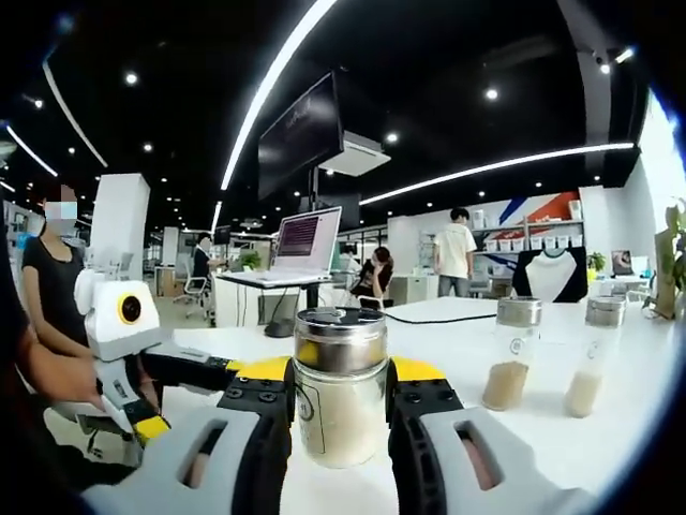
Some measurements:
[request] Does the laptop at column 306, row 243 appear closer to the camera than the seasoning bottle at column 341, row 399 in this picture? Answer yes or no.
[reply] No.
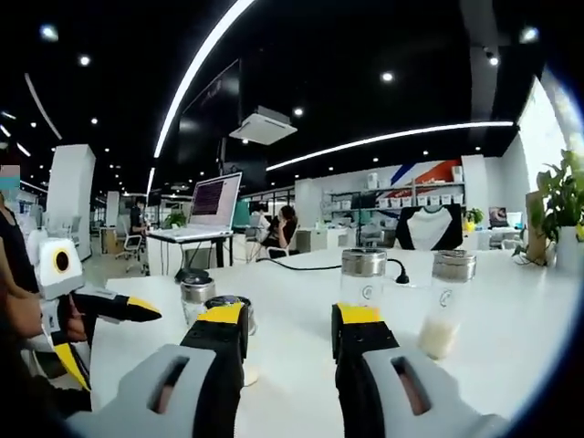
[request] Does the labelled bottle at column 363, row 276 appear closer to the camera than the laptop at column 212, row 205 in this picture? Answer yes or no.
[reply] Yes.
